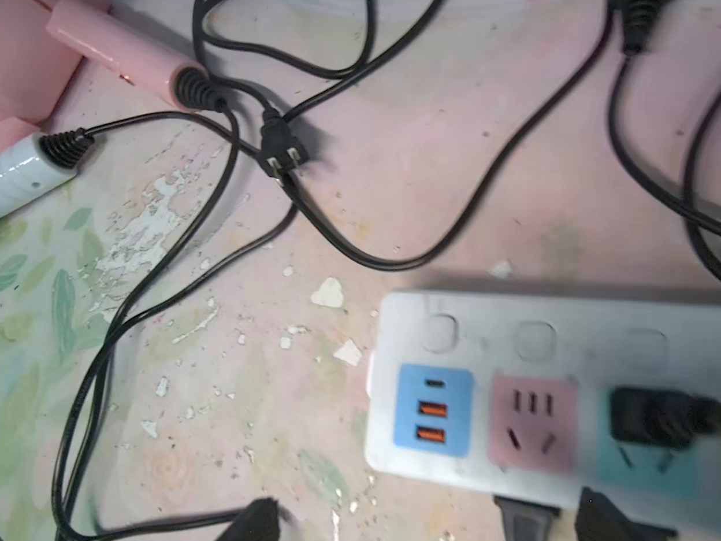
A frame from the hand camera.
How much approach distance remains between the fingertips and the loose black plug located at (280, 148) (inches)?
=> About 6.8 inches, forward only.
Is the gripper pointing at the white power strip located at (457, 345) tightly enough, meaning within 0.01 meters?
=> no
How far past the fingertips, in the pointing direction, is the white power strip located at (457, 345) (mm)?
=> Something like 81 millimeters.
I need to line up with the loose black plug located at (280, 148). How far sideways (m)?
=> For the loose black plug located at (280, 148): 0.080 meters left.
